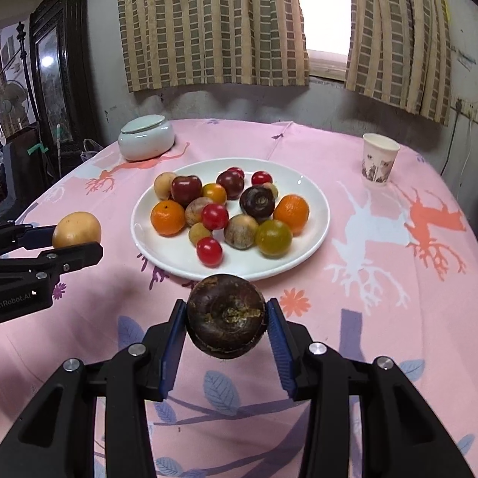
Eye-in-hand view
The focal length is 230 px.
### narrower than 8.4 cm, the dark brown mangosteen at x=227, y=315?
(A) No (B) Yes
(B)

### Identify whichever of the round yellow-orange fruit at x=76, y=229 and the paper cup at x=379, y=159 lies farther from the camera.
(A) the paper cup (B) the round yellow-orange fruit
(A)

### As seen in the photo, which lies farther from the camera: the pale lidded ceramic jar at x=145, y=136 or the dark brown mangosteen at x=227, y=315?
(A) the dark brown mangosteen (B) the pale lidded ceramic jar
(B)

